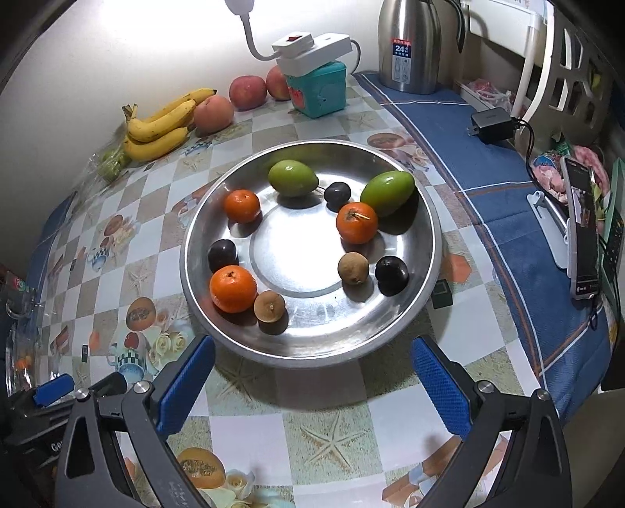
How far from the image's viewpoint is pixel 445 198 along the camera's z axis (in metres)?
0.23

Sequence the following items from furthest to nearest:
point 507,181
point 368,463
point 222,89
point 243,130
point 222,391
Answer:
point 222,89, point 243,130, point 507,181, point 222,391, point 368,463

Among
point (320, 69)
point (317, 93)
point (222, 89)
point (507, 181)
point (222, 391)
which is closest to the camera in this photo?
point (222, 391)

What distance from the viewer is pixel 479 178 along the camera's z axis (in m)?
0.24

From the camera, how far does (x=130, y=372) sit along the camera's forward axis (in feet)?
0.62

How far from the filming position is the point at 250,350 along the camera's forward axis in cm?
15.7

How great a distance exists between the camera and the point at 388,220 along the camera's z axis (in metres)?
0.22

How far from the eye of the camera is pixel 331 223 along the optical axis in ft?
0.77

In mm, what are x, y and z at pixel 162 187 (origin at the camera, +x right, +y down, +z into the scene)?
(-233, -127, 307)

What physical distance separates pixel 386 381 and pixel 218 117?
1.435 ft

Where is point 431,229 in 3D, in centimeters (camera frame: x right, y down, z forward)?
(10.0, -3.3, 17.9)

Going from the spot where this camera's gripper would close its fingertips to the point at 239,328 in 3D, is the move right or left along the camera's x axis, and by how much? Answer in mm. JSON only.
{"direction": "left", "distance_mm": 60}

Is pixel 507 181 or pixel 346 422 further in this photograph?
pixel 507 181

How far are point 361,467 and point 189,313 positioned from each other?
206 mm

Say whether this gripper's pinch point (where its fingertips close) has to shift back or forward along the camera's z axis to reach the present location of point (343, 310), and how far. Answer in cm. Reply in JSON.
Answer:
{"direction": "forward", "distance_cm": 6.5}

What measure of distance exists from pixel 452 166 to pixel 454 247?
12.8 centimetres

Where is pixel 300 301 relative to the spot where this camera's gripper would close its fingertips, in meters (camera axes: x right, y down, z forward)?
(-0.010, -0.008, 0.074)

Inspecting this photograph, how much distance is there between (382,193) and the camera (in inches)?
7.83

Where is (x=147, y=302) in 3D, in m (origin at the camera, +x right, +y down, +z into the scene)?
(-0.187, 0.038, 0.225)

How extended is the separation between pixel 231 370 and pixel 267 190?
0.19 m

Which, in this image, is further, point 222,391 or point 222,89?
point 222,89

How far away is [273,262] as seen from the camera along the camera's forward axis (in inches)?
8.79

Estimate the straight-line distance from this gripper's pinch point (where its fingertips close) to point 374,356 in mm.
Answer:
73

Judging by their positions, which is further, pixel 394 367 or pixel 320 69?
pixel 320 69

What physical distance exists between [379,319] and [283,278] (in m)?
0.09

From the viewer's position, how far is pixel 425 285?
0.524 feet

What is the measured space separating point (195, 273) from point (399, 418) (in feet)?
0.69
